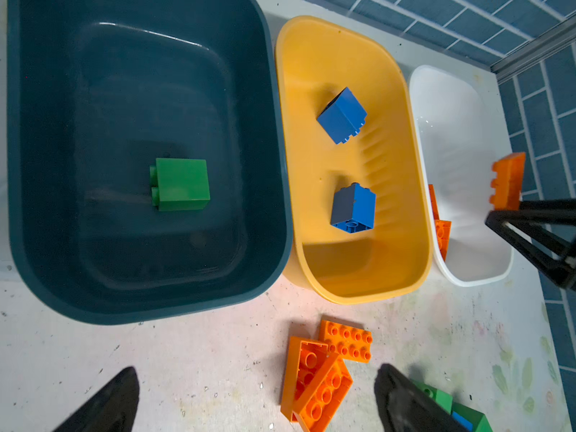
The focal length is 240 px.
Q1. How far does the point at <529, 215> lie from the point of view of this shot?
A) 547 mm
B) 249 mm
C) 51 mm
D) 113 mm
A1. B)

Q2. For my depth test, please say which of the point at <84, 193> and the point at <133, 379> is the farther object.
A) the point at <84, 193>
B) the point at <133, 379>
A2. A)

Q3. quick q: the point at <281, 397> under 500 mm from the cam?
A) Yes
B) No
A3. A)

